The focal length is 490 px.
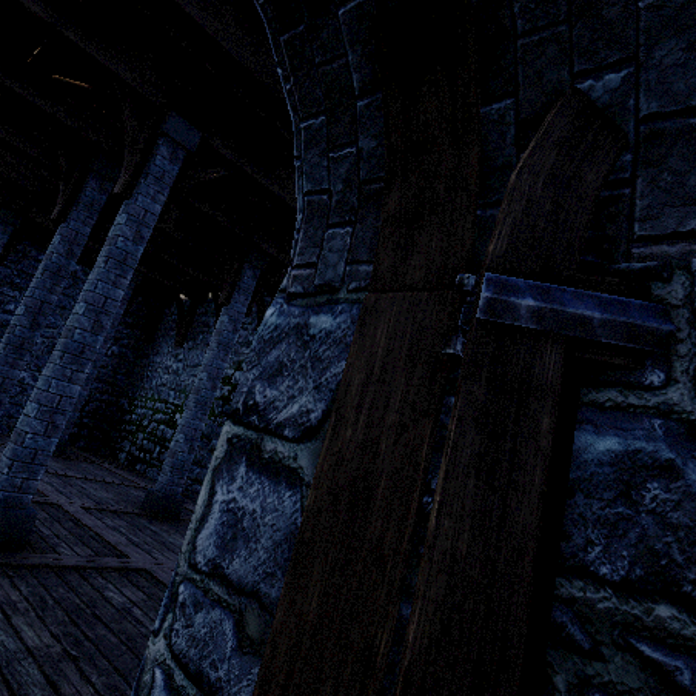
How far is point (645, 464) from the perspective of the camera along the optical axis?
106 cm

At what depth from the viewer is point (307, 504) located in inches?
64.1

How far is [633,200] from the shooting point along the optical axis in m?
1.24

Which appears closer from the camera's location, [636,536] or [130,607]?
[636,536]

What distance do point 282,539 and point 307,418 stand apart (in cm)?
40

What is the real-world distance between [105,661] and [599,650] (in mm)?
3857

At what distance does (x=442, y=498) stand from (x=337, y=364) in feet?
2.49

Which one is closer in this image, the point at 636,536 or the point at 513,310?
the point at 636,536

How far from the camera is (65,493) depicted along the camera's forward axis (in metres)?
9.14

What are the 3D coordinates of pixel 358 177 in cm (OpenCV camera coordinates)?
(4, -70, 195)

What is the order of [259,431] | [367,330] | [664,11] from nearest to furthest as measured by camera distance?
[664,11]
[367,330]
[259,431]

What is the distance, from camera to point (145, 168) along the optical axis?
6.37 m

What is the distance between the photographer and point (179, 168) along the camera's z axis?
6638 mm

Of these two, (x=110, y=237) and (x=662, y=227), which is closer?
(x=662, y=227)

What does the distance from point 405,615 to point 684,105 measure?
58.4 inches

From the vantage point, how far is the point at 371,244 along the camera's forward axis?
73.2 inches

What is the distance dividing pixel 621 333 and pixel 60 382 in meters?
6.08

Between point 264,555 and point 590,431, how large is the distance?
1113 mm

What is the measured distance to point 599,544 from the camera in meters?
1.07

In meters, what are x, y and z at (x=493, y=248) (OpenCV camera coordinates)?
(0.38, -0.26, 1.26)

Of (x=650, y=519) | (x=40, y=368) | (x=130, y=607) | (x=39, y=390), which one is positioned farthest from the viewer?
(x=40, y=368)

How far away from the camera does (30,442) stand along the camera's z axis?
5.61 m

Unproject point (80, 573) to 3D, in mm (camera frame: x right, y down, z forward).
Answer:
(-2734, 2289, 5396)
